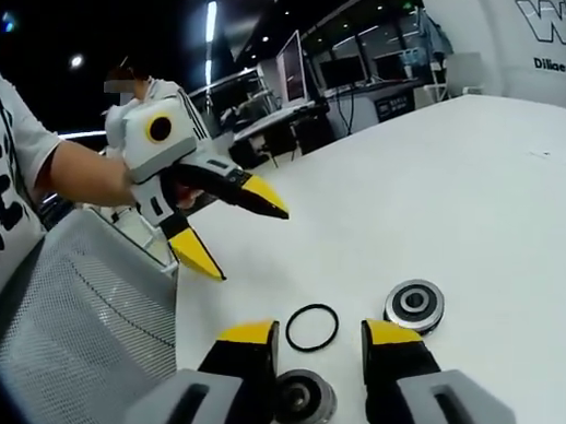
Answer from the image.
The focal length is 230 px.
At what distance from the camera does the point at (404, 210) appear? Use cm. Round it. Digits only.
25
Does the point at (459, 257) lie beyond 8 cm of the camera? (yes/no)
yes
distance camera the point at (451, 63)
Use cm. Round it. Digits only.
147
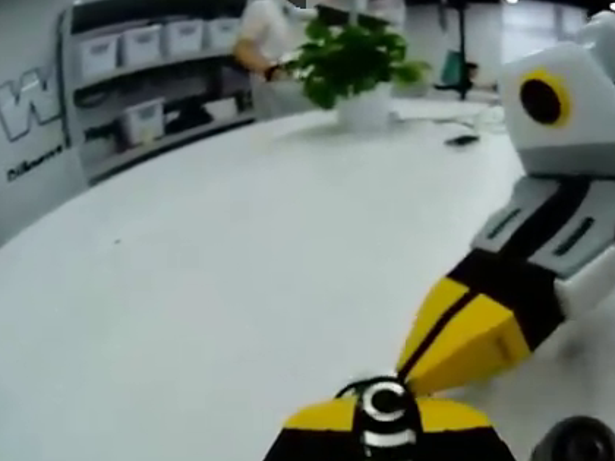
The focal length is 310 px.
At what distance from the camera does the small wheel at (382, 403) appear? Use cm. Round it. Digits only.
12
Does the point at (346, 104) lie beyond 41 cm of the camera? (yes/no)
yes
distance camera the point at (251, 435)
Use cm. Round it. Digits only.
13
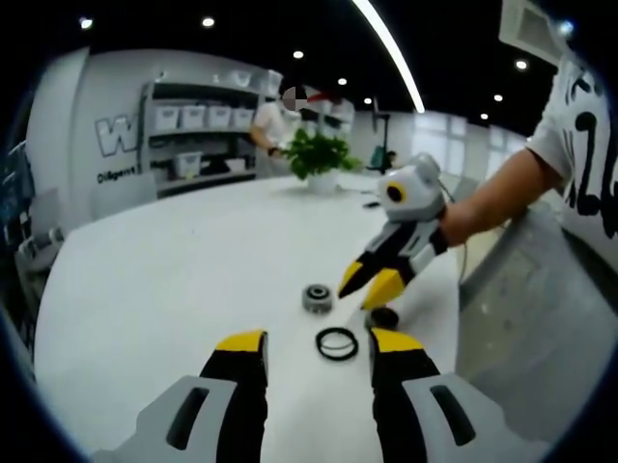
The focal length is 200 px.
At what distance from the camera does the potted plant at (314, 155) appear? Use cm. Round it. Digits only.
86
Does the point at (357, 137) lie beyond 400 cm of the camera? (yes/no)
yes
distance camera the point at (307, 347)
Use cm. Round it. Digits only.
20
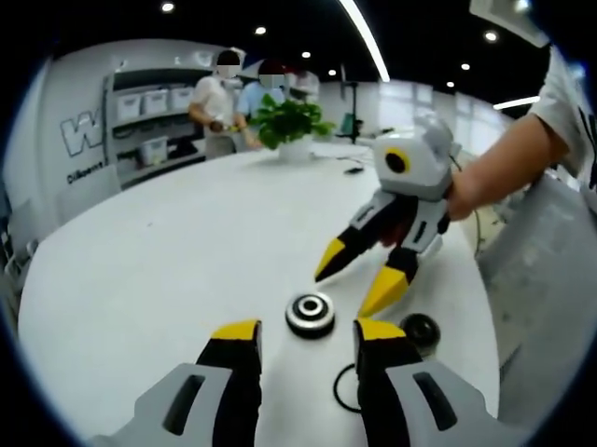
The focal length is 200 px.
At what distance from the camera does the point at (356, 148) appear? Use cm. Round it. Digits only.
139
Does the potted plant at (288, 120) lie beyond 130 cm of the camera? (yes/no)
no
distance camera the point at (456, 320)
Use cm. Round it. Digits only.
15
